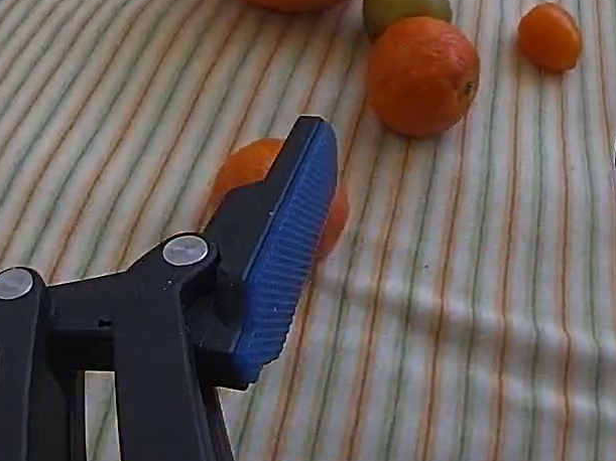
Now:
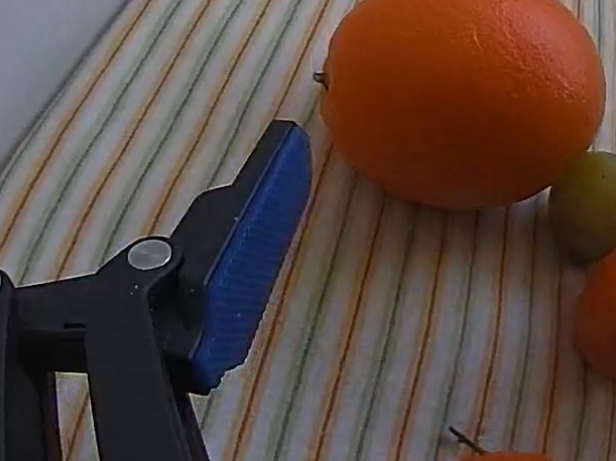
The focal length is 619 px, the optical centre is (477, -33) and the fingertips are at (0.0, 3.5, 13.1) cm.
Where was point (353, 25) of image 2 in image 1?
out of view
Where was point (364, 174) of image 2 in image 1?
out of view
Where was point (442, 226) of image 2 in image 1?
[285, 23]
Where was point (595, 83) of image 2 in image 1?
out of view
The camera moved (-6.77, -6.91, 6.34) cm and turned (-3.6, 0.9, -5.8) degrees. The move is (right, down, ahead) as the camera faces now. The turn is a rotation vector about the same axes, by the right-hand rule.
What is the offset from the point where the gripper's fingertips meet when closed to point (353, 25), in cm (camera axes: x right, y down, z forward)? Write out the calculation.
Match in image 1: out of view, so can't triangulate
Depth ≈ 14.7 cm
Right of the camera = (x − centre x) × depth ÷ focal length = (353 − 477) × 14.7 ÷ 619 = -2.9 cm
Down from the camera = (y − centre y) × depth ÷ focal length = (25 − (-33)) × 14.7 ÷ 619 = 1.4 cm
From the fingertips = (right, down, depth) − fingertips = (-2.9, 1.4, 14.7) − (0.0, 3.5, 13.1) = (-2.9, -2.1, 1.6) cm
Between the fingers? no
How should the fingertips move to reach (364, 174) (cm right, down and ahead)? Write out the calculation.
Match in image 1: out of view, so can't triangulate
Depth ≈ 15.4 cm
Right of the camera ≈ -3.0 cm
Down from the camera ≈ 5.4 cm
From the fingertips = (right, down, depth) − fingertips = (-3.0, 5.4, 15.4) − (0.0, 3.5, 13.1) = (-3.0, 1.9, 2.3) cm
Between the fingers? no
